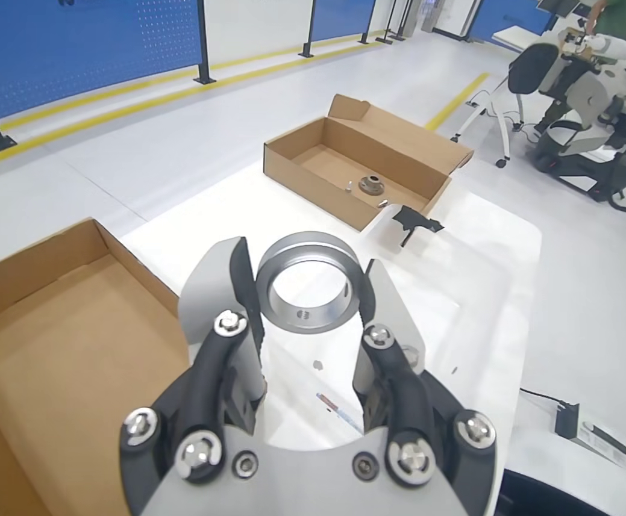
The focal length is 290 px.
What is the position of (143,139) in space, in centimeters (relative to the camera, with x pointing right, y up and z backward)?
(-99.1, 69.1, -161.3)

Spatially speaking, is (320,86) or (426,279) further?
(320,86)

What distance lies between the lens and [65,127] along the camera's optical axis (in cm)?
151.0

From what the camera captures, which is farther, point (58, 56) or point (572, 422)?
point (58, 56)

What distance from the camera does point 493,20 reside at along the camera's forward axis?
4455mm

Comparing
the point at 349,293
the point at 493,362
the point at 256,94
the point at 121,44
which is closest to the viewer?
the point at 349,293

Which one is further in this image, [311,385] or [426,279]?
[426,279]

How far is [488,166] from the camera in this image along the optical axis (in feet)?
7.50

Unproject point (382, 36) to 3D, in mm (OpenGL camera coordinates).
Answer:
(1001, 3185, -4128)

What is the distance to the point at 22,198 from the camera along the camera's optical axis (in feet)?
3.91

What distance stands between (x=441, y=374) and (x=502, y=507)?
418 mm

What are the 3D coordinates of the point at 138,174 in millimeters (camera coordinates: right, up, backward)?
(-901, 432, -1431)

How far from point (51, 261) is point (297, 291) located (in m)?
0.34

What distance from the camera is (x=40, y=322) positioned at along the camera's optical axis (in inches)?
12.89

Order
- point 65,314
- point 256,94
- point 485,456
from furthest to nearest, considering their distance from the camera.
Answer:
point 256,94
point 65,314
point 485,456

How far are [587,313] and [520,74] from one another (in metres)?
1.41

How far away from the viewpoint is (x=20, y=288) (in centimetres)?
33.1

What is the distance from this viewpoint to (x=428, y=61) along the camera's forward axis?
12.028ft

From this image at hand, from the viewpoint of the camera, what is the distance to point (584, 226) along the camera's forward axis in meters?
1.96

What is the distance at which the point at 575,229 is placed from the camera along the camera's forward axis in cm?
191.2

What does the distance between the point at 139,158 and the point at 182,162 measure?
0.23 m

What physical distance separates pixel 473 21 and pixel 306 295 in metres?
6.27

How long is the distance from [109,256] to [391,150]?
1.878 feet
